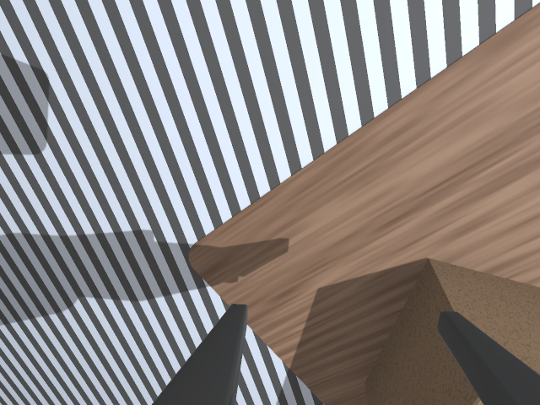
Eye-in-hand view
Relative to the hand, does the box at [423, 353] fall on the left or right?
Right
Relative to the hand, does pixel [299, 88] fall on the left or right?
Left
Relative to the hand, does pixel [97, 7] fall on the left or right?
Left
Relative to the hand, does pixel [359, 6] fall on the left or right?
Right
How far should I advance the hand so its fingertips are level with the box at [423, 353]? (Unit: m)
0.044 m
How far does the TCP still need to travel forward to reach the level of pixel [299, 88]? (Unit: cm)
8.3 cm
